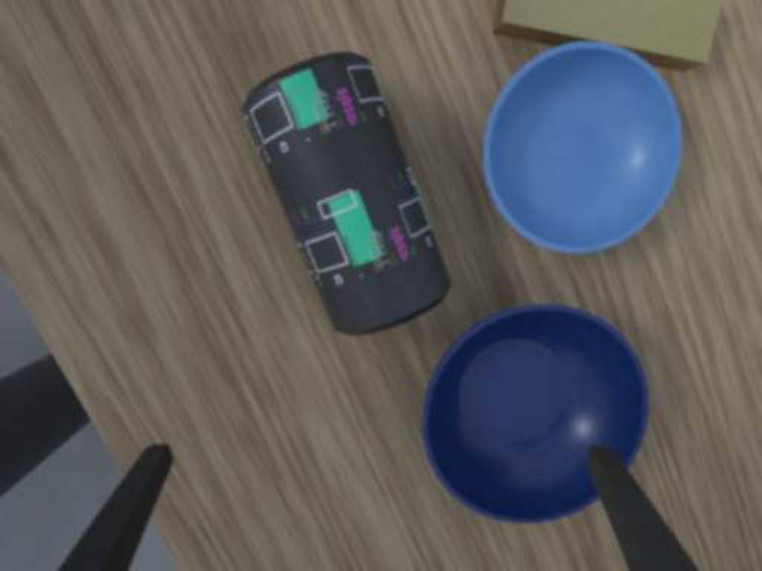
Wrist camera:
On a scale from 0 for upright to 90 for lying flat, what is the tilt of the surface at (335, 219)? About 72°
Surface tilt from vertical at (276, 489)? About 90°
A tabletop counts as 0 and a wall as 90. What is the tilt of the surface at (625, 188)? About 43°
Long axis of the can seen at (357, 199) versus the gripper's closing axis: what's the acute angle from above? About 69°
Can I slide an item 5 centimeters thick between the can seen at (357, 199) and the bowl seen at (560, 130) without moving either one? No
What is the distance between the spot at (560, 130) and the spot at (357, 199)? About 14 centimeters
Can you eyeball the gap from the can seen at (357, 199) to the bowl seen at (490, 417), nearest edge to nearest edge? About 2 centimeters
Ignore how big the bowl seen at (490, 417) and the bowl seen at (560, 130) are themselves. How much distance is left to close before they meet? About 3 centimeters
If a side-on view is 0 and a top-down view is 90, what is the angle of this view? About 80°
